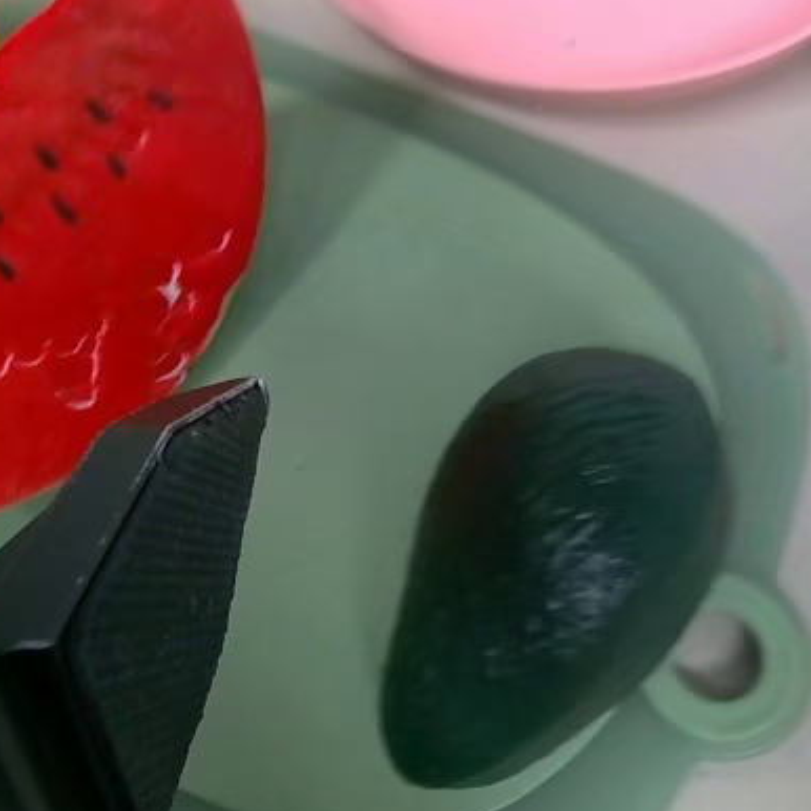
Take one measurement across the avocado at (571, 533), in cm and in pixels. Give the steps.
True span: about 7.9 cm
Edges: (511, 774), (618, 348)
Span in pixels = sqrt((618 - 511)^2 + (774 - 348)^2) = 439 px
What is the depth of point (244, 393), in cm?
9.4
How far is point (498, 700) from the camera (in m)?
0.132
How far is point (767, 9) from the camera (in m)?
0.230
